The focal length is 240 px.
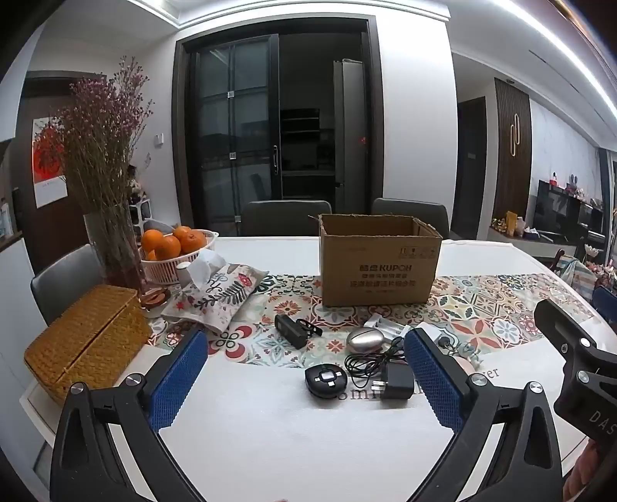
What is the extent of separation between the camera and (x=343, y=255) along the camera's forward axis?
0.409 meters

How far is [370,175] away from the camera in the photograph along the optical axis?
1599mm

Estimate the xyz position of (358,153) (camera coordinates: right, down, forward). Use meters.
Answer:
(0.397, -0.828, 1.640)

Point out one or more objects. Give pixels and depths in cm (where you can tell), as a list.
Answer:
- black power adapter (397, 380): 26.2 cm
- wicker box (89, 340)
- floral tissue pouch (216, 297): 40.0 cm
- open cardboard box (380, 263): 41.2 cm

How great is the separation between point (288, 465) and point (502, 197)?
3.223 m

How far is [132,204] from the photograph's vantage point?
1447 mm

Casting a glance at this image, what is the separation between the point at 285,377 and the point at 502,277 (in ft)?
2.194

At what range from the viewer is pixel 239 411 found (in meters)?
0.256

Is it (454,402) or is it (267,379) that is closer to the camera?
(454,402)

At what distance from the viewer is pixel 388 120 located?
131.3cm

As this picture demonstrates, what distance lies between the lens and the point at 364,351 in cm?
33.4

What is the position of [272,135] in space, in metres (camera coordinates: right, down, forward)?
(-0.236, -0.908, 1.517)

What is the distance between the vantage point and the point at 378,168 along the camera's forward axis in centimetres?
147.3

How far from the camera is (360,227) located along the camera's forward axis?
52.4cm

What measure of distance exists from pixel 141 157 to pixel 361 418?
2203mm

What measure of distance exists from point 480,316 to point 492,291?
0.468ft

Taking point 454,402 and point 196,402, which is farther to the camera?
point 196,402

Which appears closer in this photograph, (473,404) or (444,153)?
(473,404)
